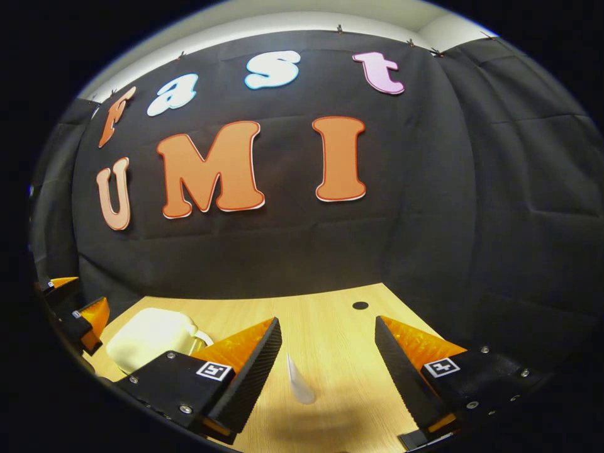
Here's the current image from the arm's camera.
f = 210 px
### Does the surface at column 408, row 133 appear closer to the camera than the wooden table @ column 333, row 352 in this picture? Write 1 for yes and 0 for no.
0

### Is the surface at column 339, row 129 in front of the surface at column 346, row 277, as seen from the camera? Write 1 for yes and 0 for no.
1

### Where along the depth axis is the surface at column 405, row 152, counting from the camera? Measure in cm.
Somewhere near 64.0 centimetres.

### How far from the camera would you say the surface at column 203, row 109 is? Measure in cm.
The surface at column 203, row 109 sits about 49.4 centimetres away.

